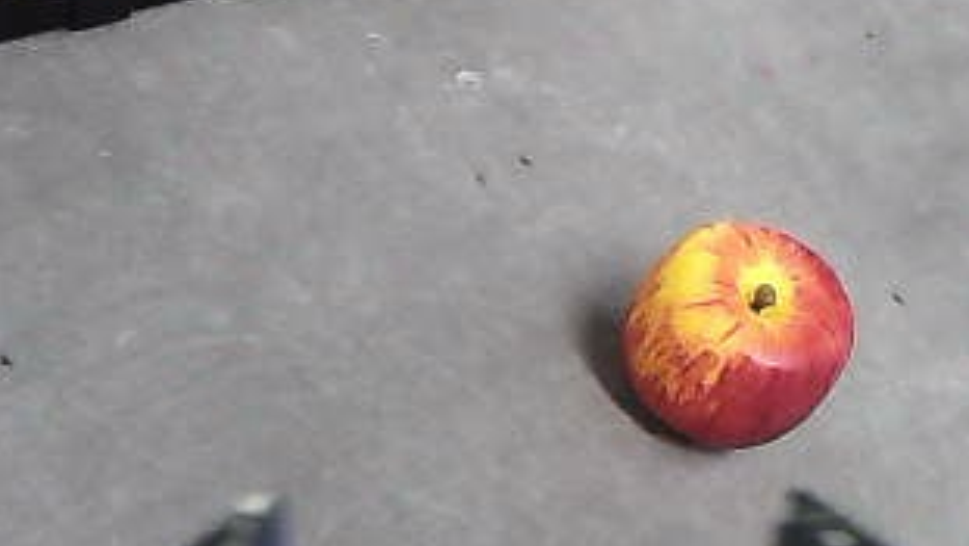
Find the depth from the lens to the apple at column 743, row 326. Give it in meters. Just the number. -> 0.443
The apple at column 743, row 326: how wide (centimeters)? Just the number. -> 7.4
